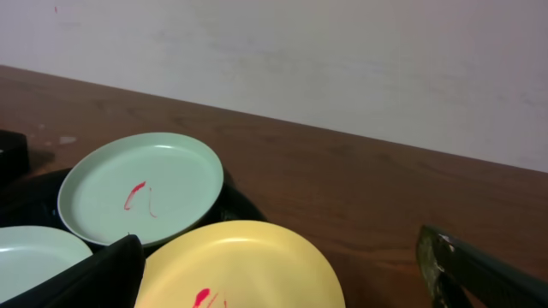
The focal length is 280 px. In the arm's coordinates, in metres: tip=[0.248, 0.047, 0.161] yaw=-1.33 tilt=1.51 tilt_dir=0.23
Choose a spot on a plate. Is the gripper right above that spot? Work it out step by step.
Plate: pixel (139, 191)
Going straight down, the gripper lands: below the image
Error right in the image ≈ -0.148 m
Error up in the image ≈ 0.210 m
Image right, in the arm's axes = (cos(yaw), sin(yaw)) = (cos(-1.33), sin(-1.33)) = (0.238, -0.971)
Image up, in the arm's axes = (-sin(yaw), cos(yaw)) = (0.971, 0.238)
Move = error right × image right + error up × image up = -0.148 × (0.238, -0.971) + 0.210 × (0.971, 0.238) = (0.169, 0.194) m
Target = tip + move = (0.248, 0.047) + (0.169, 0.194) = (0.417, 0.241) m
Length of the move = √(0.169² + 0.194²) = 0.257 m
Lined up (within 0.02 m)? 0.257 ≥ 0.02, so no
